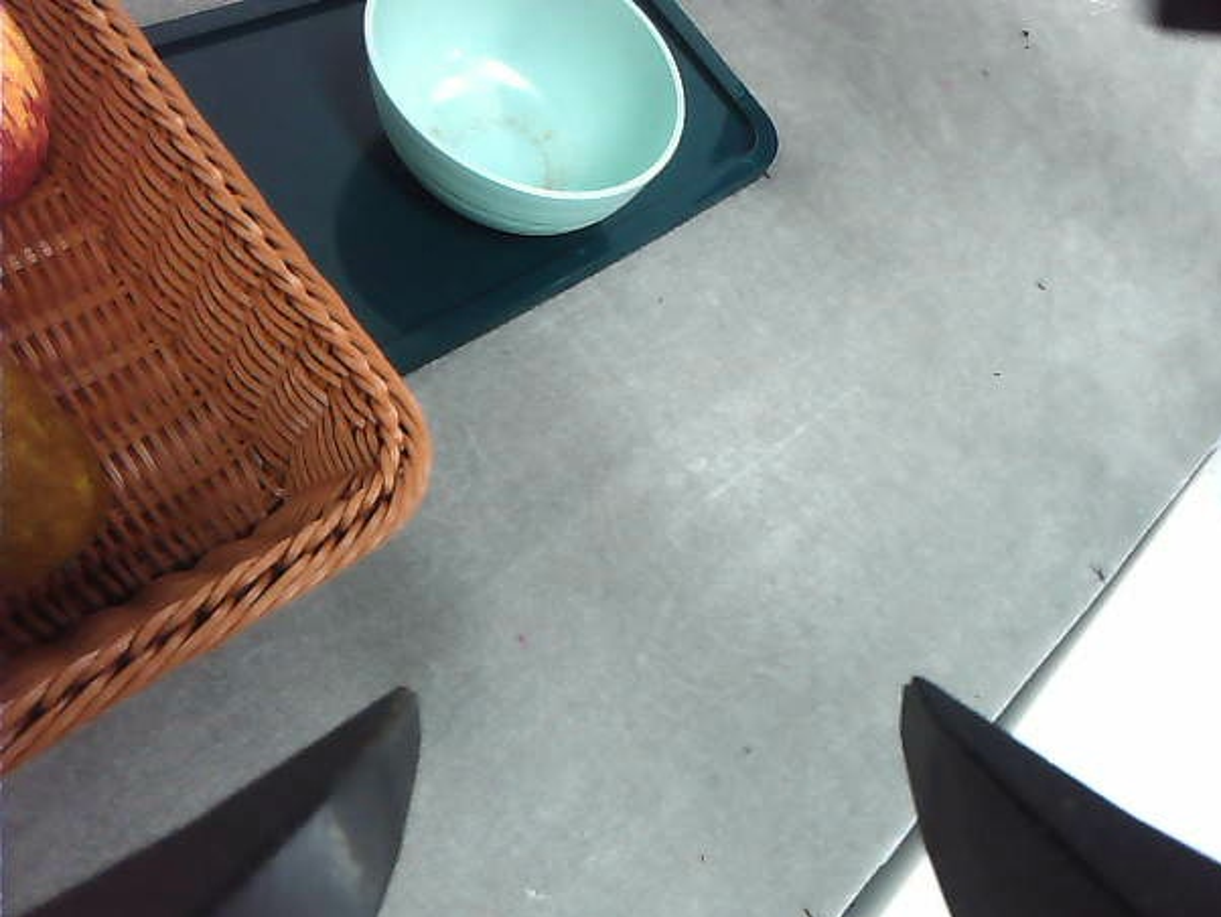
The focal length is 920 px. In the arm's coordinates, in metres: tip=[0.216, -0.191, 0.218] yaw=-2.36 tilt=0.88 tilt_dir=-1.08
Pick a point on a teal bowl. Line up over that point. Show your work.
Teal bowl: pixel (534, 112)
Going straight down, the gripper lands at: (465, 859)
Error right in the image ≈ -0.002 m
Error up in the image ≈ 0.302 m
Image right, in the arm's axes = (cos(yaw), sin(yaw)) = (cos(-2.36), sin(-2.36)) = (-0.710, -0.704)
Image up, in the arm's axes = (-sin(yaw), cos(yaw)) = (0.704, -0.710)
Move = error right × image right + error up × image up = -0.002 × (-0.710, -0.704) + 0.302 × (0.704, -0.710) = (0.214, -0.213) m
New position = tip + move = (0.216, -0.191) + (0.214, -0.213) = (0.430, -0.404) m
Length of the move = √(0.214² + (-0.213)²) = 0.302 m
Lined up before moving (within 0.02 m)? 0.302 ≥ 0.02, so no
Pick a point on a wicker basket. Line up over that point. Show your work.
Wicker basket: pixel (264, 445)
Going straight down, the gripper lands at: (465, 859)
Error right in the image ≈ -0.080 m
Error up in the image ≈ 0.120 m
Image right, in the arm's axes = (cos(yaw), sin(yaw)) = (cos(-2.36), sin(-2.36)) = (-0.710, -0.704)
Image up, in the arm's axes = (-sin(yaw), cos(yaw)) = (0.704, -0.710)
Move = error right × image right + error up × image up = -0.080 × (-0.710, -0.704) + 0.120 × (0.704, -0.710) = (0.141, -0.029) m
New position = tip + move = (0.216, -0.191) + (0.141, -0.029) = (0.357, -0.220) m
Length of the move = √(0.141² + (-0.029)²) = 0.144 m
Lined up before moving (within 0.02 m)? 0.144 ≥ 0.02, so no
